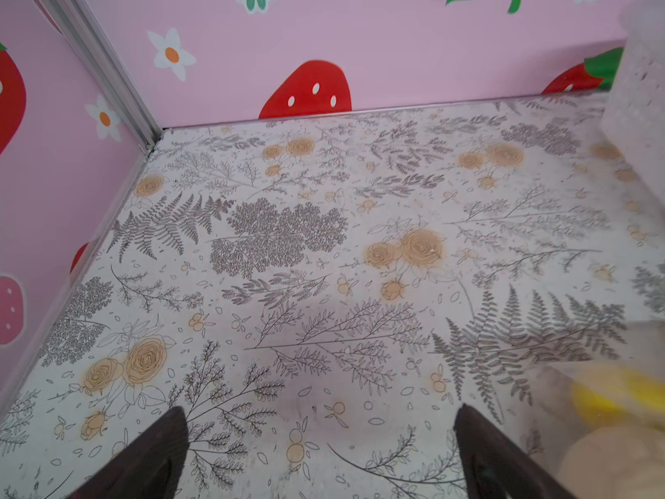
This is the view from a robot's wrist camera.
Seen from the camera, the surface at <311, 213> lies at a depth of 13 inches.
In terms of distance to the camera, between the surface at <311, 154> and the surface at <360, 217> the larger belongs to the surface at <311, 154>.
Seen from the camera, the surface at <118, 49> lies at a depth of 16 inches.
